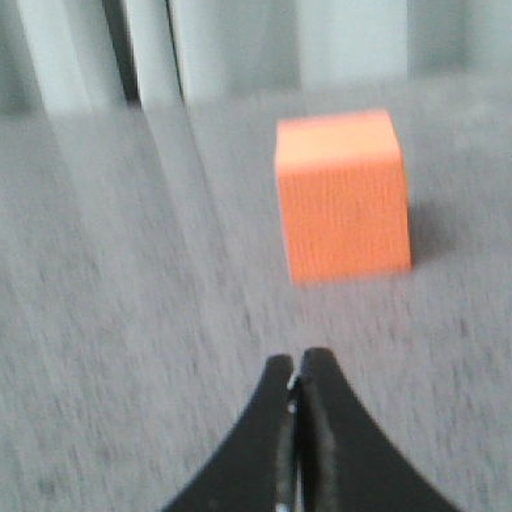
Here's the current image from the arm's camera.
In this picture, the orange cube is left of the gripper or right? right
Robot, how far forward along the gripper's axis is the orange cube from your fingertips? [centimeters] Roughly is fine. 18
